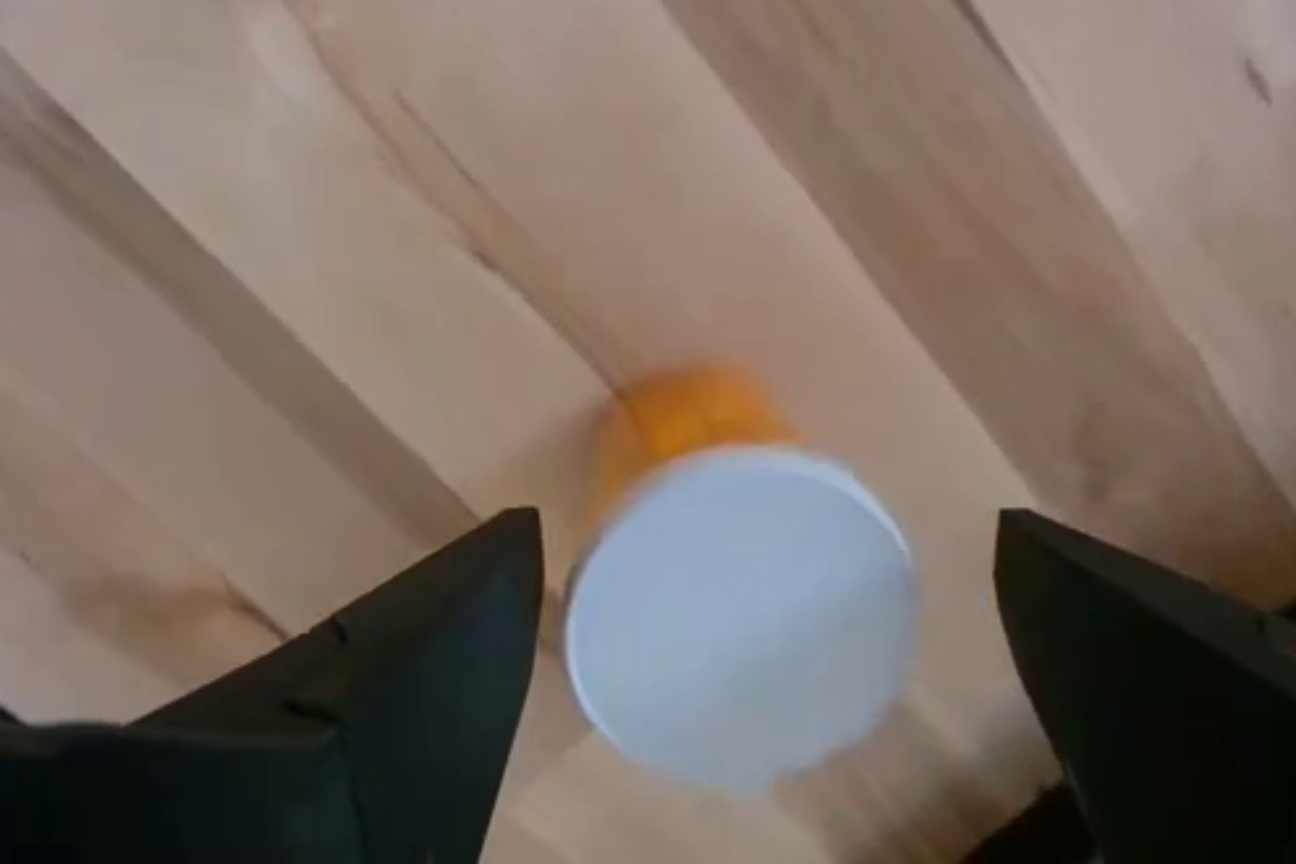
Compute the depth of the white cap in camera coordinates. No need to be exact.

11 cm.

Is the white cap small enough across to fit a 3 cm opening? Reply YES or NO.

NO.

